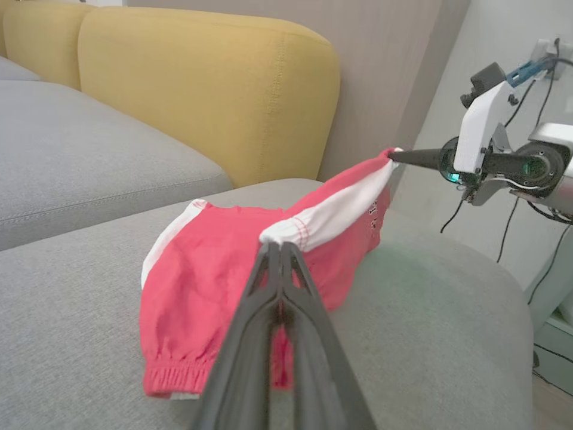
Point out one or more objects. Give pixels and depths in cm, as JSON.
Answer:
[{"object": "mustard-yellow upholstered backrest", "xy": [207, 90], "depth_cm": 76.1}]

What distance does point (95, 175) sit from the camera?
0.503 metres

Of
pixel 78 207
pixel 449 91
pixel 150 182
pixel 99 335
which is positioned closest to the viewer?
pixel 99 335

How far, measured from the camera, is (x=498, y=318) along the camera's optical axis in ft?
1.213

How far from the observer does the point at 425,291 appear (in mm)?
365

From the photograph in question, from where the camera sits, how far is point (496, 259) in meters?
0.960

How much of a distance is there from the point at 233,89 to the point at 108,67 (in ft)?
2.222

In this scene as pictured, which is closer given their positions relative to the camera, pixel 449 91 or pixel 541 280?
pixel 541 280

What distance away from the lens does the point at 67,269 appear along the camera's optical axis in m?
0.265

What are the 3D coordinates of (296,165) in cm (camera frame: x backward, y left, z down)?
(-81.9, -2.7, -13.8)

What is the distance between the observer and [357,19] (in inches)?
31.90

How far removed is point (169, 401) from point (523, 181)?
1.165ft

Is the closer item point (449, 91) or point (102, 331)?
point (102, 331)

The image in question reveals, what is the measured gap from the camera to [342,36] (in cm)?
84.4

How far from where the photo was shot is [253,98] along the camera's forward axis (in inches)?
26.83

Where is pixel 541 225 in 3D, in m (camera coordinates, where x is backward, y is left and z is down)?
(-0.864, -0.760, 0.031)

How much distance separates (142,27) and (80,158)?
0.611 meters
